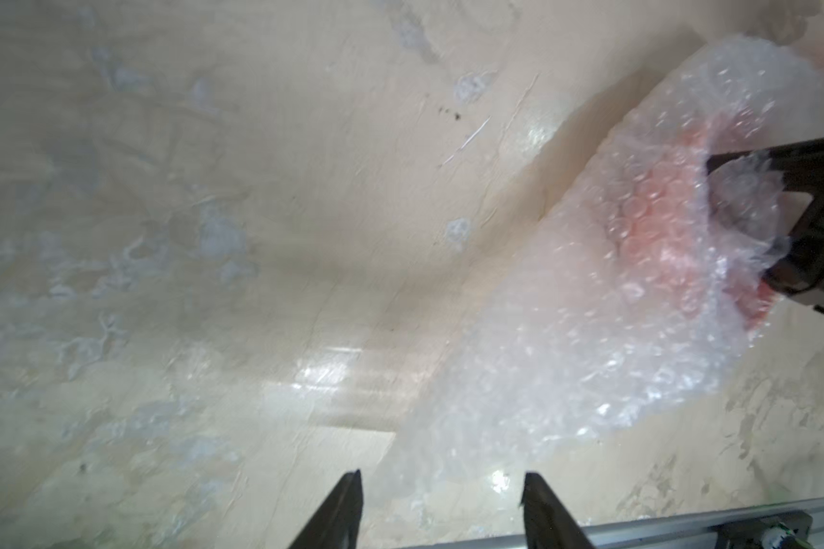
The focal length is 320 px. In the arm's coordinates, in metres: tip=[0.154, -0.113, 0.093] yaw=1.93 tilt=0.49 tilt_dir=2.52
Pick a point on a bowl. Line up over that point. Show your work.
Bowl: at (649, 213)
Spot straight below the gripper: (384, 352)
Offset right in the picture ≈ 0.116 m
Offset up in the picture ≈ 0.067 m
Picture right, in the arm's axes = (cos(yaw), sin(yaw)) = (cos(1.93), sin(1.93)) = (-0.352, 0.936)
Picture up, in the arm's axes = (-sin(yaw), cos(yaw)) = (-0.936, -0.352)
Move = offset right · picture right + offset up · picture up = 0.116 · (-0.352, 0.936) + 0.067 · (-0.936, -0.352) = (-0.104, 0.085) m
Target = tip + move = (0.154, -0.113) + (-0.104, 0.085) = (0.050, -0.028) m
Distance to move = √((-0.104)² + 0.085²) = 0.134 m
Lined up already (within 0.02 m)? 0.134 ≥ 0.02, so no
